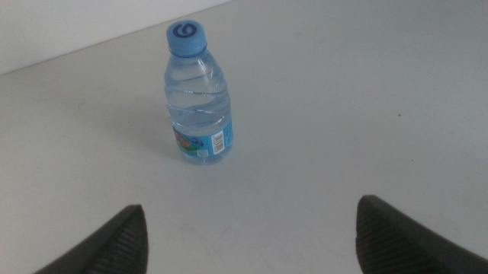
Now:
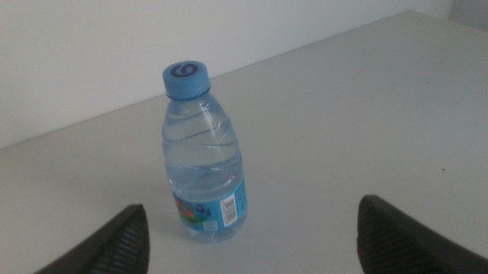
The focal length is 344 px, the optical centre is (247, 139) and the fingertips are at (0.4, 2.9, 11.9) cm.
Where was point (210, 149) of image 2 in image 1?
[205, 96]
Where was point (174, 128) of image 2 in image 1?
[175, 79]
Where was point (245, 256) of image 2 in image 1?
[229, 177]
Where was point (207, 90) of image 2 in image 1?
[204, 48]
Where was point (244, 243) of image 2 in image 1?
[229, 167]
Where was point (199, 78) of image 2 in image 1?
[197, 39]
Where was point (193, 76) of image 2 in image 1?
[192, 37]
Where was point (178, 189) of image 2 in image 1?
[177, 125]
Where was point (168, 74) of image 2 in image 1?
[171, 33]
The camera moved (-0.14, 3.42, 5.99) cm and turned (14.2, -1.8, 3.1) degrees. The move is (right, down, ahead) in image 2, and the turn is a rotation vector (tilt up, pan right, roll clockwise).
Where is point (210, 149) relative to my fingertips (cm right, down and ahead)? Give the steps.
Match in image 1: (205, 96)
Lens distortion: small
Without the rotation = (205, 96) rotated by (-14.2, 1.8, -3.1) degrees = (216, 184)
Parallax in y = 184 - 149 = 35 px
Pixels from centre = 184 - 139 = 45 px
Depth = (focal length * move down - pixels from centre * move ahead) / parallax = (344 * 3.42 - 45 * 5.99) / 35 = (1176.48 - 269.55) / 35 = 906.93 / 35 = 25.9 cm
Right of the camera = (x - centre x) * depth / focal length = (210 - 247) * 25.9 / 344 = -2.8 cm
Down from the camera = (y - centre y) * depth / focal length = (149 - 139) * 25.9 / 344 = 0.8 cm
Offset = (right, down, depth) - fingertips = (-2.8, 0.8, 25.9) - (0.4, 2.9, 11.9) = (-3.2, -2.1, 14.0) cm
Between the fingers? no
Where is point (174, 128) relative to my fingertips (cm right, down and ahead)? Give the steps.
Match in image 1: (175, 79)
Lens distortion: small
Without the rotation = (175, 79) rotated by (-14.2, 1.8, -3.1) degrees = (186, 169)
Parallax in y = 169 - 128 = 41 px
Pixels from centre = 169 - 139 = 30 px
Depth = (focal length * move down - pixels from centre * move ahead) / parallax = (344 * 3.42 - 30 * 5.99) / 41 = (1176.48 - 179.7) / 41 = 996.78 / 41 = 24.3 cm
Right of the camera = (x - centre x) * depth / focal length = (174 - 247) * 24.3 / 344 = -5.2 cm
Down from the camera = (y - centre y) * depth / focal length = (128 - 139) * 24.3 / 344 = -0.8 cm
Offset = (right, down, depth) - fingertips = (-5.2, -0.8, 24.3) - (0.4, 2.9, 11.9) = (-5.6, -3.7, 12.4) cm
Between the fingers? no
